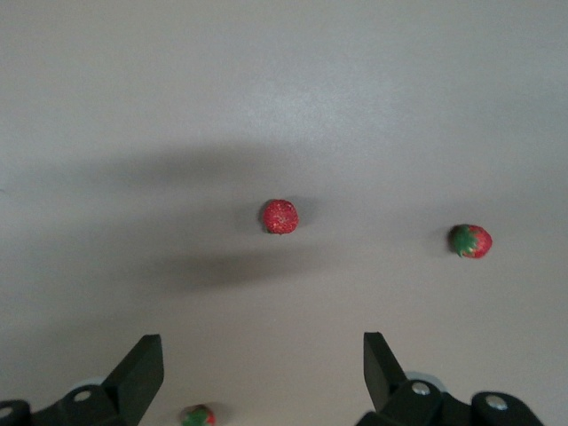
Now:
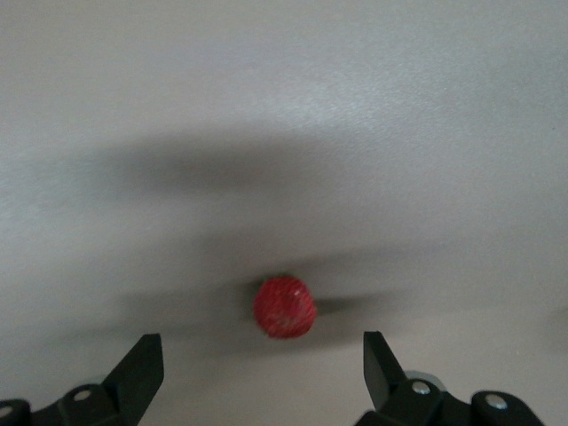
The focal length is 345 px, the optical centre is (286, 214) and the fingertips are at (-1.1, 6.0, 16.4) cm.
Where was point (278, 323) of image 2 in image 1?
[278, 221]
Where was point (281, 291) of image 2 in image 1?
[281, 204]
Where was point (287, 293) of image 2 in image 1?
[284, 205]
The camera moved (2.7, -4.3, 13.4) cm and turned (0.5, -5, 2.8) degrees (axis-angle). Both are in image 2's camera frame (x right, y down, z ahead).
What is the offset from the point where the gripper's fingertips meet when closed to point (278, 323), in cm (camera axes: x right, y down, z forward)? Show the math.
Match in image 1: (278, 221)
Lens distortion: small
Corrected for the turn = (278, 221) rotated by (-0.5, 5, -2.8) degrees = (309, 224)
Disparity in y = 224 - 323 = -99 px
Pixels from centre = 224 - 214 = 10 px
Depth = (focal length · move down - pixels from centre · move ahead) / disparity = (345 · (-4.3) - 10 · 13.4) / (-99) = (-1483.5 - 134) / (-99) = -1617.5 / (-99) = 16.3 cm
Right of the camera = (x - centre x) · depth / focal length = (278 - 286) · 16.3 / 345 = -0.4 cm
Down from the camera = (y - centre y) · depth / focal length = (323 - 214) · 16.3 / 345 = 5.1 cm
From the fingertips = (right, down, depth) - fingertips = (-0.4, 5.1, 16.3) - (-1.1, 6.0, 16.4) = (0.7, -0.9, -0.1) cm
Between the fingers? yes
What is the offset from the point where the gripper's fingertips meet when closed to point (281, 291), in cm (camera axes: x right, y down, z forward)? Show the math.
Match in image 1: (281, 204)
Lens distortion: small
Corrected for the turn = (281, 204) rotated by (-0.5, 5, -2.8) degrees = (311, 207)
Disparity in y = 207 - 291 = -84 px
Pixels from centre = 207 - 214 = -7 px
Depth = (focal length · move down - pixels from centre · move ahead) / disparity = (345 · (-4.3) - (-7) · 13.4) / (-84) = (-1483.5 - (-93.8)) / (-84) = -1389.7 / (-84) = 16.5 cm
Right of the camera = (x - centre x) · depth / focal length = (281 - 286) · 16.5 / 345 = -0.2 cm
Down from the camera = (y - centre y) · depth / focal length = (291 - 214) · 16.5 / 345 = 3.7 cm
From the fingertips = (right, down, depth) - fingertips = (-0.2, 3.7, 16.5) - (-1.1, 6.0, 16.4) = (0.9, -2.3, 0.1) cm
Between the fingers? no
